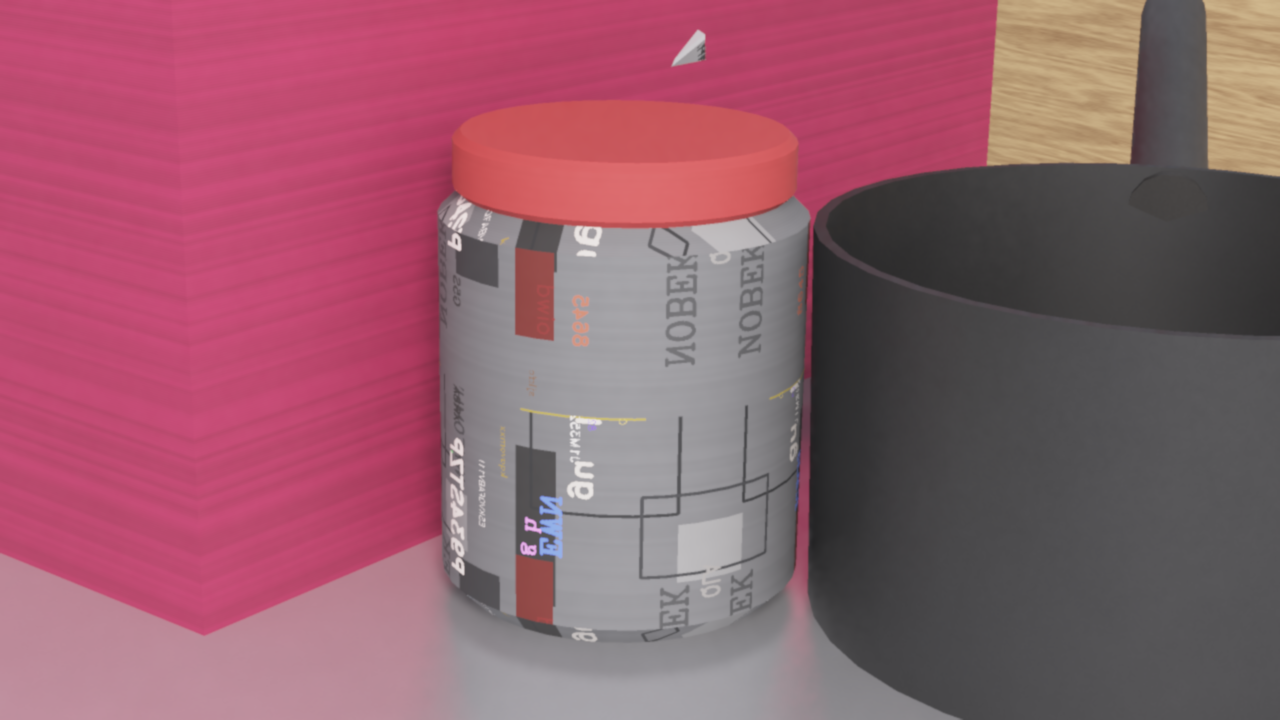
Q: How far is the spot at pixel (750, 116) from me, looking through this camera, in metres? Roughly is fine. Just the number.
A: 0.51
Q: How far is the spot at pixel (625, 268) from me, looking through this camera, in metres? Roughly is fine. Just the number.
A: 0.45
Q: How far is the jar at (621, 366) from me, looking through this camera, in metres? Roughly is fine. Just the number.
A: 0.46
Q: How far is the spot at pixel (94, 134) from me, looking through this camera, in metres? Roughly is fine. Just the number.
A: 0.47
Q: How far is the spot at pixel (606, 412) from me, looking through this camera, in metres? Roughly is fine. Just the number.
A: 0.46
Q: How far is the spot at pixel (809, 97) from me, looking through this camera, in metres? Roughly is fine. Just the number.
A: 0.65
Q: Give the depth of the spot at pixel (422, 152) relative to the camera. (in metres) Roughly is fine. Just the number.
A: 0.51
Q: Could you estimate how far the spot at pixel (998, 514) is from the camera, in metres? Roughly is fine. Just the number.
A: 0.43
